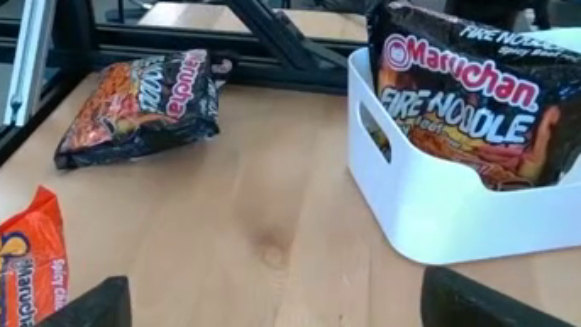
<question>Estimate the distance between the camera and the point at [183, 310]. Give it in centimetres. Digits only.</question>
<answer>29.7</answer>
<question>I'm trying to figure out how much farther back the point at [221, 43] is than the point at [92, 205]. Any idea? Give it in centimetres. Digits only.</question>
<answer>17.2</answer>
<question>Estimate, in the real 3D scene, the distance from the dark packet at pixel [500, 107] to the point at [219, 326]. Give it in centimetres. Digits only.</question>
<answer>19.0</answer>
